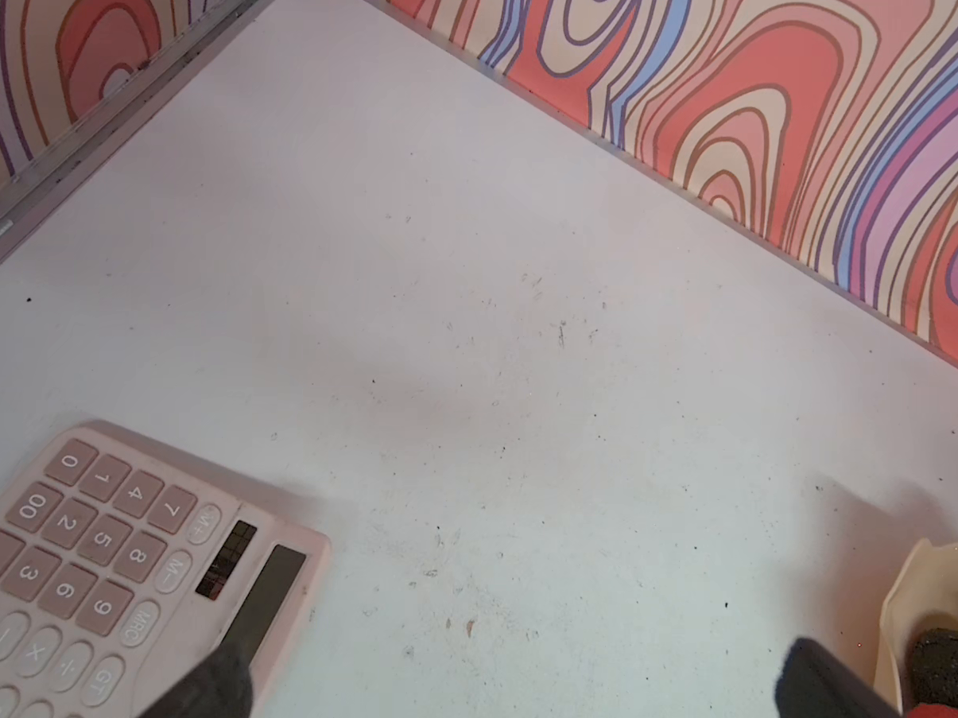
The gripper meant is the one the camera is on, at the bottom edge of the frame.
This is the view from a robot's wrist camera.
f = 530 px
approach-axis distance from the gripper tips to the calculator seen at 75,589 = 4.2 in
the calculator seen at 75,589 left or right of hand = Left
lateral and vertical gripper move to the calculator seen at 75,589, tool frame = 7.3 in left / 3.7 in down
